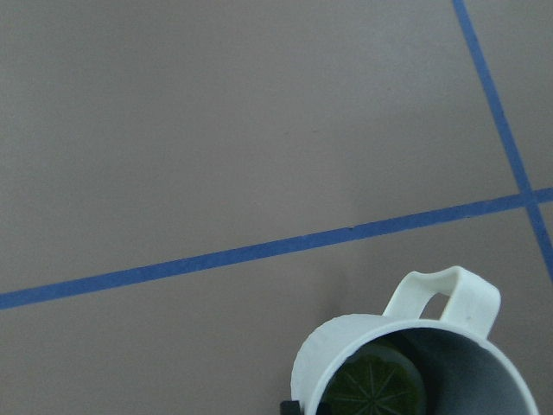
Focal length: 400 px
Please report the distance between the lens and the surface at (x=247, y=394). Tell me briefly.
251 mm or so.

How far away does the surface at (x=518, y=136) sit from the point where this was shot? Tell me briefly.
Depth: 306 mm.

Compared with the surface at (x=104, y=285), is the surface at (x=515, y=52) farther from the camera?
yep

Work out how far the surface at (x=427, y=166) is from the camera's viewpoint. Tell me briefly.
I'd say 296 mm.

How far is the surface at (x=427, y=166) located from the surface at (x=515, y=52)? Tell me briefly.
roughly 130 mm

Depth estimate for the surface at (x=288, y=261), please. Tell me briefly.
Roughly 274 mm from the viewpoint.

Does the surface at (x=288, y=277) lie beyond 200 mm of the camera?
yep

